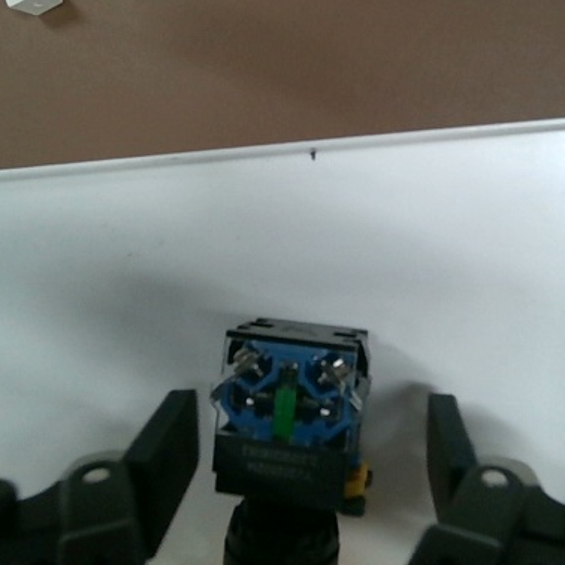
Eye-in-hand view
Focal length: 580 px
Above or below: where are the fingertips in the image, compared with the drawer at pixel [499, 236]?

below

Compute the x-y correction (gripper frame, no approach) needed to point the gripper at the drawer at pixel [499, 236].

right by 52 mm; up by 51 mm

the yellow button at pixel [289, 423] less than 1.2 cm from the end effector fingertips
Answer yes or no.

no

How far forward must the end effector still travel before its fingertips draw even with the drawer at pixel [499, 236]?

5 mm

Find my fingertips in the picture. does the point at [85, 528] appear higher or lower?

lower

